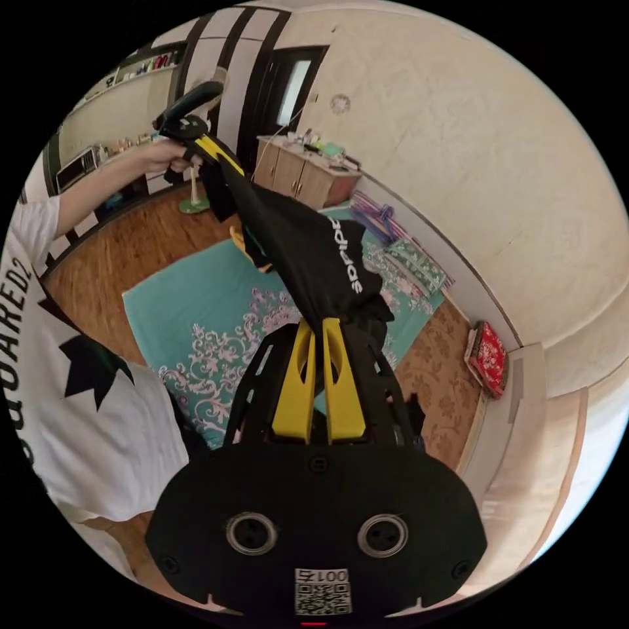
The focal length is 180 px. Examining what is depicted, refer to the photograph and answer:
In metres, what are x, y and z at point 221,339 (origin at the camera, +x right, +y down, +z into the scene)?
(-0.431, 0.089, 0.763)

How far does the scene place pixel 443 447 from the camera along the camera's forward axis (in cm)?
85.4

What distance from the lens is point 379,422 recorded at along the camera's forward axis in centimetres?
5.9

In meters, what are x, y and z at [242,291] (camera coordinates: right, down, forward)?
(-0.390, -0.148, 0.912)

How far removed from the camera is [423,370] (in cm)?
108.0

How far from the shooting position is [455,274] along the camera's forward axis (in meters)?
1.438

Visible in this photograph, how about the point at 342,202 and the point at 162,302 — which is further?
the point at 342,202

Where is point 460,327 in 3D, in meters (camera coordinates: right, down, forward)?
(1.396, 0.083, 1.444)

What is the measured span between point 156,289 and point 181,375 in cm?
49.7

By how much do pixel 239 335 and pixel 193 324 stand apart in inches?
9.20

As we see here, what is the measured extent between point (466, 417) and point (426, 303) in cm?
101.1

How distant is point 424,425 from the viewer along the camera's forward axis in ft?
2.941

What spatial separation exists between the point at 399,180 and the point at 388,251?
0.749 m

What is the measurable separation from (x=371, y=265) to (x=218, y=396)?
4.285 feet

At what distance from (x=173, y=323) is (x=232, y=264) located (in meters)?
0.464

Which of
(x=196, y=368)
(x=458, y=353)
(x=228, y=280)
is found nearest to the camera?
(x=196, y=368)

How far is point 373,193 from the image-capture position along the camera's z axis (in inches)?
62.40

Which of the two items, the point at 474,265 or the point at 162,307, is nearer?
the point at 162,307

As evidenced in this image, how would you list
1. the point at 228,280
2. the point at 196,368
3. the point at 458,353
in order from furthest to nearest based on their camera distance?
1. the point at 458,353
2. the point at 228,280
3. the point at 196,368

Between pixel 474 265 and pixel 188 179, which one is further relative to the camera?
pixel 188 179

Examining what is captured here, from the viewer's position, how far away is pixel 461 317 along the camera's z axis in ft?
4.990

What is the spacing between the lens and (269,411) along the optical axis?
0.064 m

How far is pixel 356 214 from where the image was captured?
166.4cm
